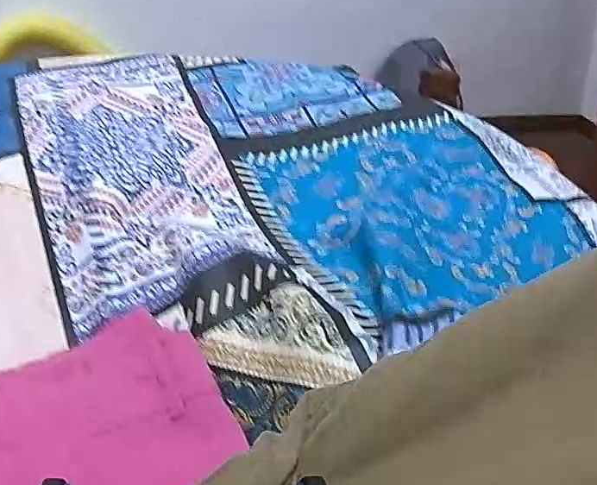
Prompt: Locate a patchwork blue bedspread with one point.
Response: [180, 190]

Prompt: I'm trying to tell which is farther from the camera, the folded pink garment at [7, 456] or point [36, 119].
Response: Point [36, 119]

